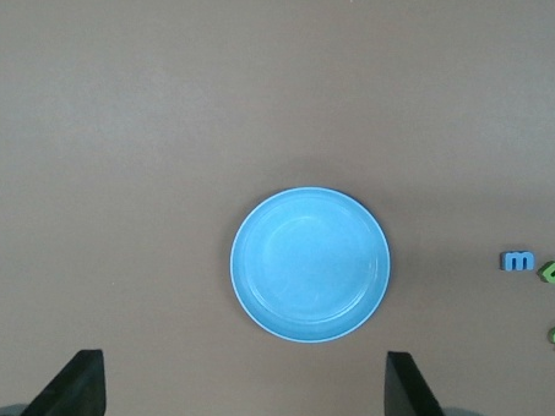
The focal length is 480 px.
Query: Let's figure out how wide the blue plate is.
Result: 19.9 centimetres
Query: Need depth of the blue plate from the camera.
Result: 61.5 centimetres
